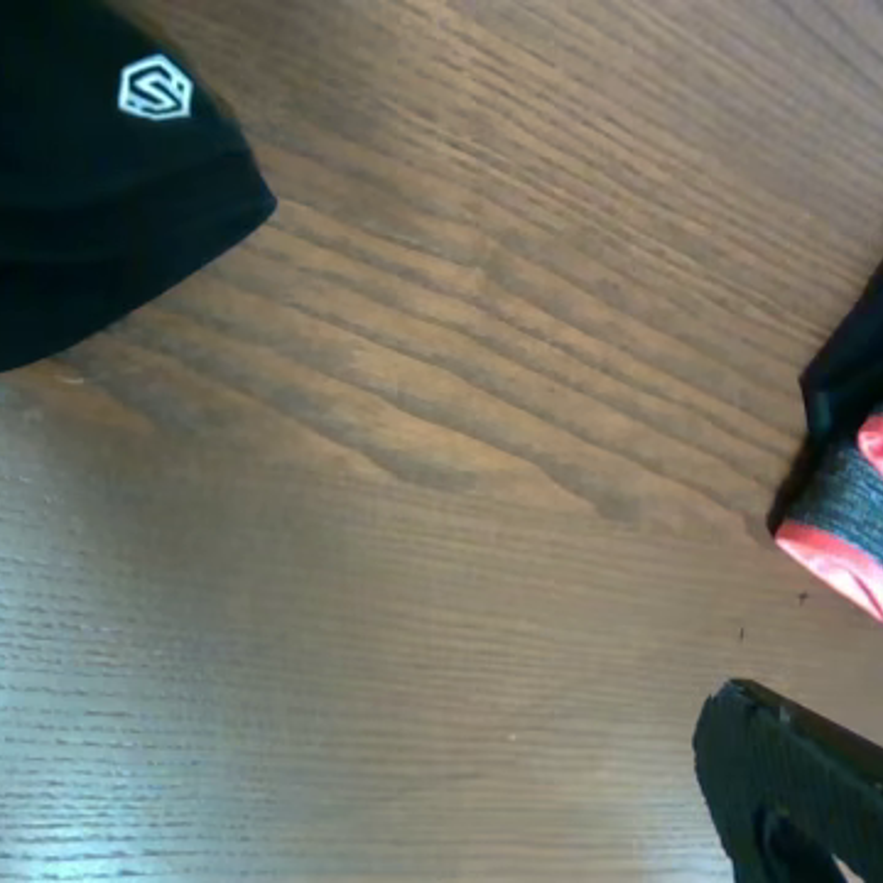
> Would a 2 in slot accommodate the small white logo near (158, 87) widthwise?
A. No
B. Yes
B
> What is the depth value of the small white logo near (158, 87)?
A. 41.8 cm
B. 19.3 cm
B
